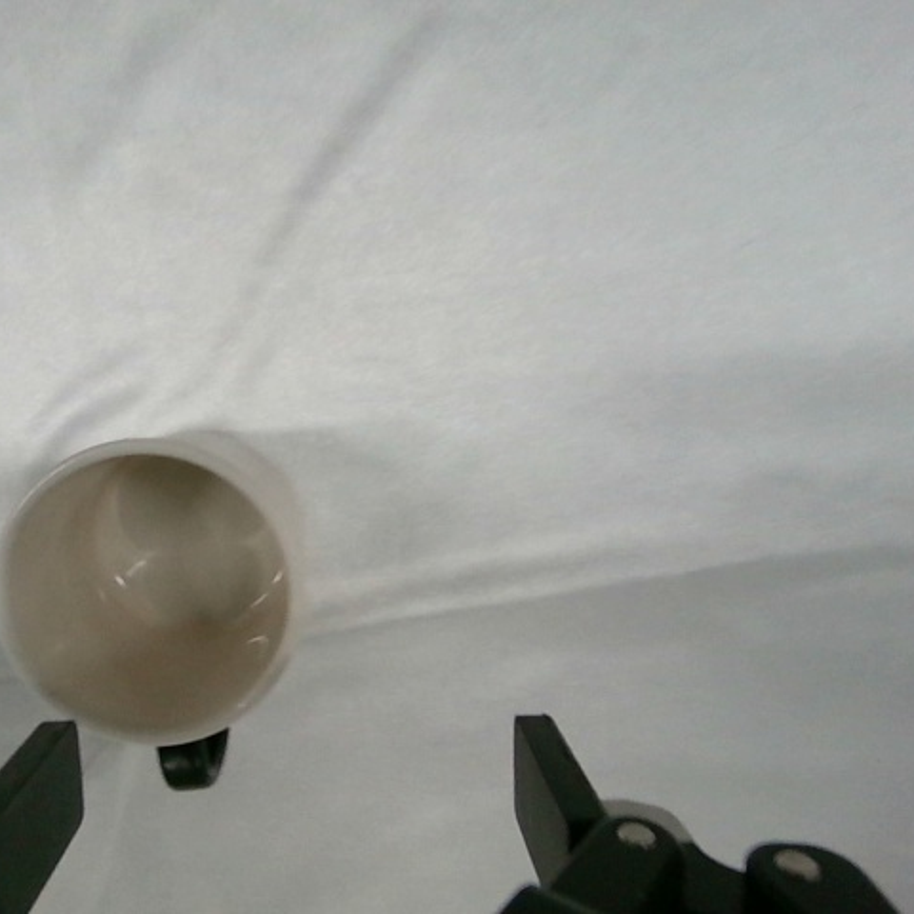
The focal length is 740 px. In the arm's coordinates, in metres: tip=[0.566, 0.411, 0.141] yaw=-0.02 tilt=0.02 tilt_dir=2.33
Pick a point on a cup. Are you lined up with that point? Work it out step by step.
Cup: pixel (151, 556)
Spot straight below the gripper: (325, 568)
Offset right in the image ≈ -0.071 m
Offset up in the image ≈ 0.007 m
Image right, in the arm's axes = (cos(yaw), sin(yaw)) = (cos(-0.02), sin(-0.02)) = (1.000, -0.020)
Image up, in the arm's axes = (-sin(yaw), cos(yaw)) = (0.020, 1.000)
Move = offset right × image right + offset up × image up = -0.071 × (1.000, -0.020) + 0.007 × (0.020, 1.000) = (-0.071, 0.008) m
Target = tip + move = (0.566, 0.411) + (-0.071, 0.008) = (0.495, 0.419) m
Distance to move = √((-0.071)² + 0.008²) = 0.071 m
Lined up (within 0.02 m)? 0.071 ≥ 0.02, so no
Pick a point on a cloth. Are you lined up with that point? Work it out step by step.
Cloth: pixel (566, 290)
Spot straight below the gripper: (325, 568)
Offset right in the image ≈ 0.098 m
Offset up in the image ≈ 0.113 m
Image right, in the arm's axes = (cos(yaw), sin(yaw)) = (cos(-0.02), sin(-0.02)) = (1.000, -0.020)
Image up, in the arm's axes = (-sin(yaw), cos(yaw)) = (0.020, 1.000)
Move = offset right × image right + offset up × image up = 0.098 × (1.000, -0.020) + 0.113 × (0.020, 1.000) = (0.100, 0.111) m
Target = tip + move = (0.566, 0.411) + (0.100, 0.111) = (0.666, 0.522) m
Distance to move = √(0.100² + 0.111²) = 0.149 m
Lined up (within 0.02 m)? 0.149 ≥ 0.02, so no
